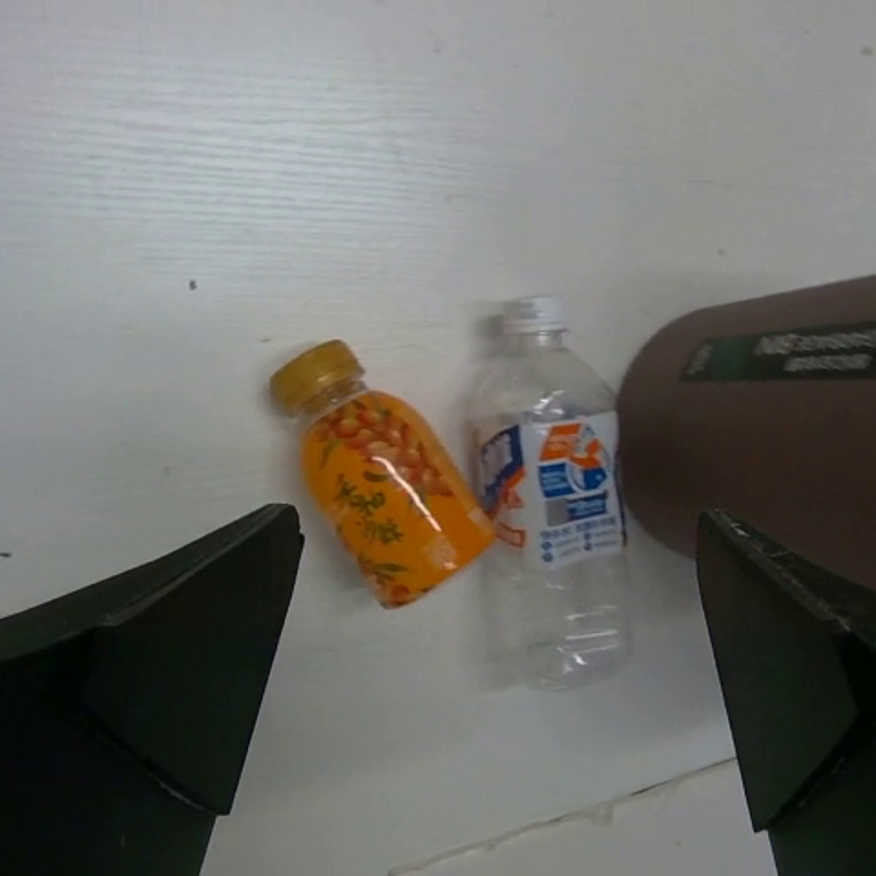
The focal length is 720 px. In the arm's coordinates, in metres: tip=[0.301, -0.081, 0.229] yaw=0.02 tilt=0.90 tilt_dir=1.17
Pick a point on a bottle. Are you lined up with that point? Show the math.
Bottle: at (384, 482)
Going straight down, the gripper lands at: (322, 453)
Error right in the picture ≈ 0.023 m
Error up in the picture ≈ -0.011 m
Picture right, in the arm's axes = (cos(yaw), sin(yaw)) = (cos(0.02), sin(0.02)) = (1.000, 0.020)
Picture up, in the arm's axes = (-sin(yaw), cos(yaw)) = (-0.020, 1.000)
Move = error right × picture right + error up × picture up = 0.023 × (1.000, 0.020) + (-0.011) × (-0.020, 1.000) = (0.023, -0.011) m
New position = tip + move = (0.301, -0.081) + (0.023, -0.011) = (0.324, -0.092) m
Distance to move = √(0.023² + (-0.011)²) = 0.025 m
Lined up (within 0.02 m)? 0.025 ≥ 0.02, so no
